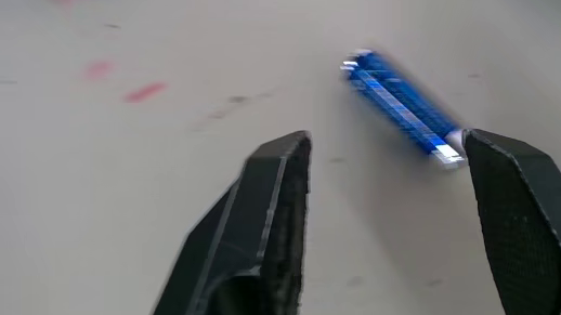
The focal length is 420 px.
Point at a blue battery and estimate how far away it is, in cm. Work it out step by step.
Location: (362, 79)
Opposite edges: (343, 65), (457, 166)
Size in the image = sqrt((457 - 343)^2 + (166 - 65)^2) = 152 px
True size ≈ 4.6 cm
Distance from the camera = focal length * true size / size in the image = 420 * 4.6 / 152 = 12.7 cm
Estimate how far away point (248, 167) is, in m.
0.07
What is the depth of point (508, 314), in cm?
7.3
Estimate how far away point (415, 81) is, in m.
0.14
